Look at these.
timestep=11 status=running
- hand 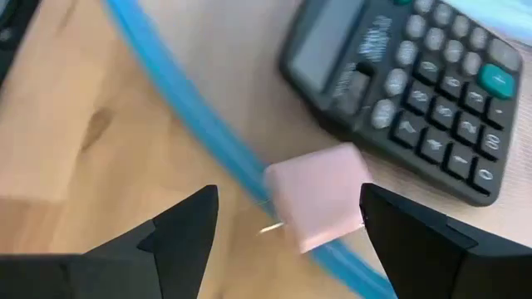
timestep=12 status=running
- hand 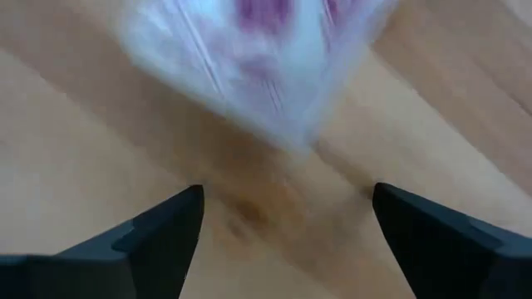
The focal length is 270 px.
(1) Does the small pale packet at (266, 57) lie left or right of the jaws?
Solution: left
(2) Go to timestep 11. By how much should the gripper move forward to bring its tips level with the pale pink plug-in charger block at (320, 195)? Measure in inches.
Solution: 0.8 inches
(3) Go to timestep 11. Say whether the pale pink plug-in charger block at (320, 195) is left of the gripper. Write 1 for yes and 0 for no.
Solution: 0
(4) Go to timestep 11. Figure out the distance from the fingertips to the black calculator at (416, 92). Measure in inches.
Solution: 4.1 inches
